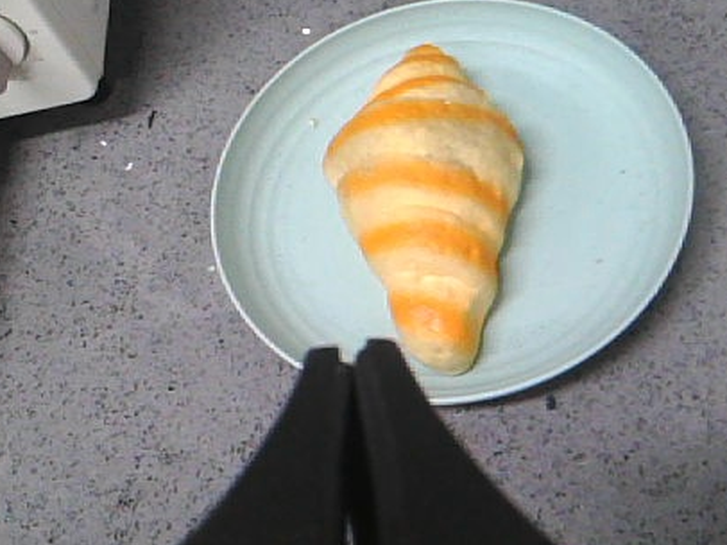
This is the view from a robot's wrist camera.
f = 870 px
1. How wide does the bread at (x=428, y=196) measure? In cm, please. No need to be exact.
roughly 8 centimeters
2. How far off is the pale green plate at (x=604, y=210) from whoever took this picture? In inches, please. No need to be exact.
Roughly 14 inches from the viewpoint.
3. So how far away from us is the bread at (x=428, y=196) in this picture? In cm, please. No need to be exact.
The depth is 34 centimeters.
